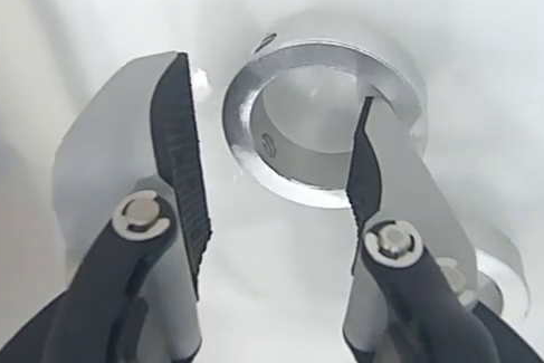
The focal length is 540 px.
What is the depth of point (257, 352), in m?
0.211
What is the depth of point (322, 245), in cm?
17.3
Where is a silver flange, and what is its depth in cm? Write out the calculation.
Location: (309, 44)
Edge pixels: (243, 165), (400, 49)
Apparent size = √((400 − 243)² + (165 − 49)²) = 195 px
Physical size ≈ 4.9 cm
Depth = focal length × physical size / apparent size = 540 × 4.9 / 195 = 13.6 cm
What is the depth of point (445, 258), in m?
0.089
